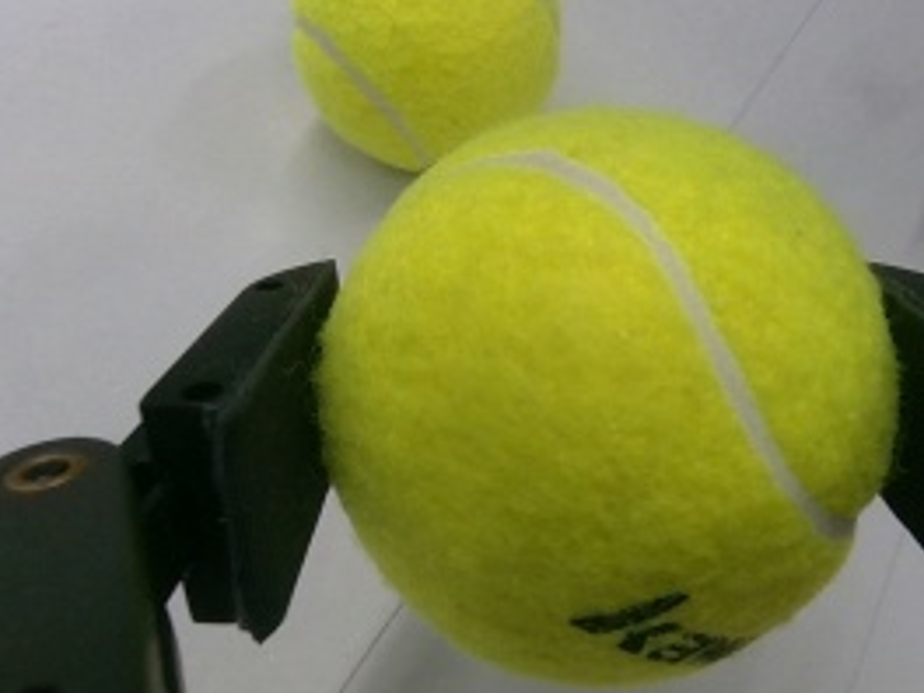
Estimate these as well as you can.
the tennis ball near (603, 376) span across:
62 mm
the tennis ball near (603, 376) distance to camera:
72 mm
